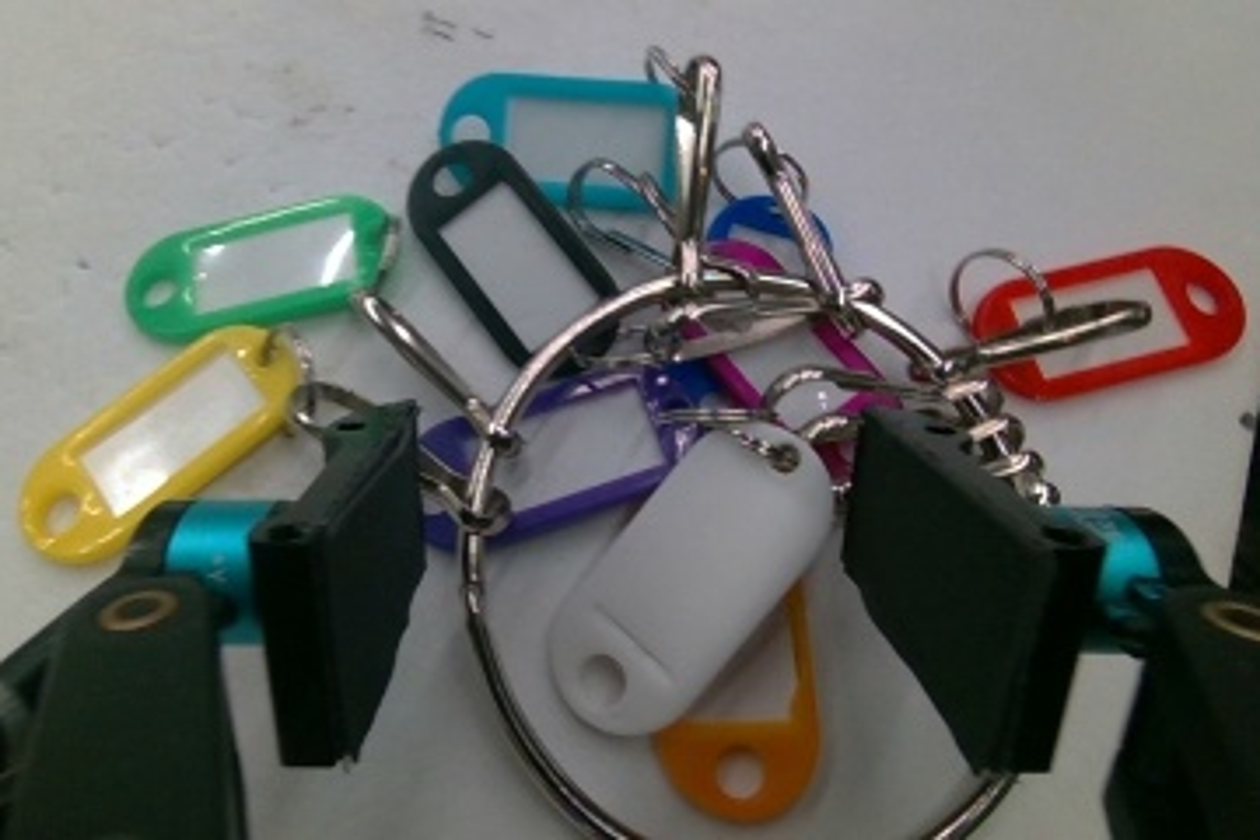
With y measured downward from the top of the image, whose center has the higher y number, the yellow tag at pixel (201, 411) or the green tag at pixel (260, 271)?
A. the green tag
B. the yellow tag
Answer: B
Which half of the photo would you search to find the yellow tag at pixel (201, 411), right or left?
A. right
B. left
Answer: B
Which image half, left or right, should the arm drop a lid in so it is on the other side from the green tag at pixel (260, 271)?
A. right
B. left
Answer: A
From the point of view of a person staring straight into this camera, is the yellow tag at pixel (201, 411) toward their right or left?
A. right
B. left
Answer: A
